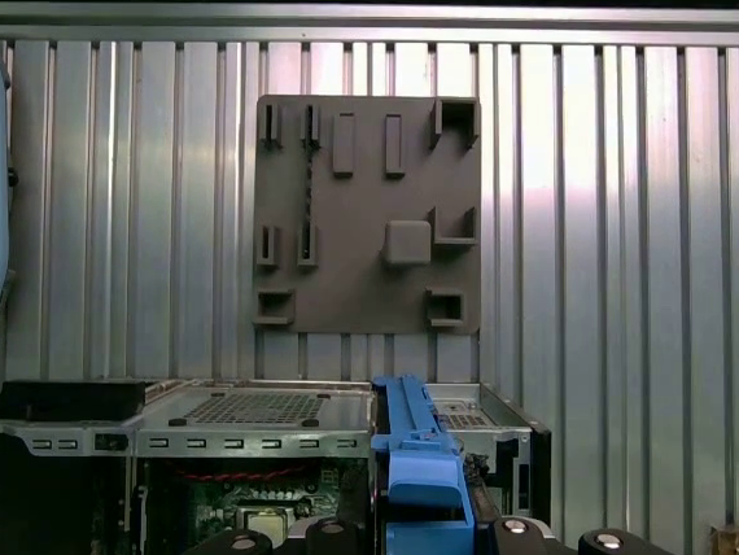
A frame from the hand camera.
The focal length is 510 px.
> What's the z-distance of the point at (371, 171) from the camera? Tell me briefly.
That's 46.4 centimeters.
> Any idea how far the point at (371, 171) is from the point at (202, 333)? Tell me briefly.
About 21.3 centimeters, straight-line.
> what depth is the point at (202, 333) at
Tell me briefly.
47.1 centimeters from the camera.
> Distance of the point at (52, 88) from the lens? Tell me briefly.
The camera is 48.0 centimeters from the point at (52, 88).
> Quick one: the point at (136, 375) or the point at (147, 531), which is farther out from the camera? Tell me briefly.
That would be the point at (136, 375).
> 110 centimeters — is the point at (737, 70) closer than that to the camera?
Yes
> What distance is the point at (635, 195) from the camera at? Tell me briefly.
Close to 47.3 centimeters.
